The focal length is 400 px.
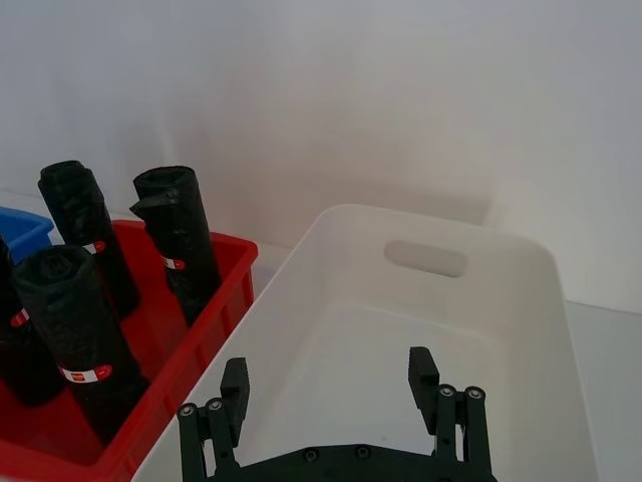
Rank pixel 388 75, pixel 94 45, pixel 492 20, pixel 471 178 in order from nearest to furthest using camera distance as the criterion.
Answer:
pixel 492 20 < pixel 388 75 < pixel 471 178 < pixel 94 45

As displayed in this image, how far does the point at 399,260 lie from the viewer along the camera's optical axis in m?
0.379

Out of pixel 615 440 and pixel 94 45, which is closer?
pixel 615 440

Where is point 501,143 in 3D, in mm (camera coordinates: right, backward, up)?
(165, -357, 90)

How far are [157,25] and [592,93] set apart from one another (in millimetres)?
404

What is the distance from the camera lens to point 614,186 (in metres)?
0.347

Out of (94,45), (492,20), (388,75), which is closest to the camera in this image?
(492,20)

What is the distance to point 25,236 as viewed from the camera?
15.95 inches

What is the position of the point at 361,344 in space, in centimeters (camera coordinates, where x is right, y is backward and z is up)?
(4.0, -37.1, -9.7)

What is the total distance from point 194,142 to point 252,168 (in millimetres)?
77

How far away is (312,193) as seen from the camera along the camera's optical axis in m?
0.454

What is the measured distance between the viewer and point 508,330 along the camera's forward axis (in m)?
0.349

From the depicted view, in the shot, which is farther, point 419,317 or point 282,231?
point 282,231

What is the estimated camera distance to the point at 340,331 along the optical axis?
1.257ft

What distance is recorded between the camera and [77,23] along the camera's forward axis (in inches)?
16.56

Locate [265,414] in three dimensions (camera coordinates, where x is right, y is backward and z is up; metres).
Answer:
(-0.043, -0.310, -0.136)

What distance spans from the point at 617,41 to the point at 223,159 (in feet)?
1.250

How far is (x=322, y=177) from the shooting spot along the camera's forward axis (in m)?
0.438

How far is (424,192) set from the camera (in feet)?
1.343

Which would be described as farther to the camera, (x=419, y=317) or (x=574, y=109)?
(x=419, y=317)

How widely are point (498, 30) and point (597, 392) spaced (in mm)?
318

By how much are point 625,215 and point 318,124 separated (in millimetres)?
300

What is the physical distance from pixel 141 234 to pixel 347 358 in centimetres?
25.4
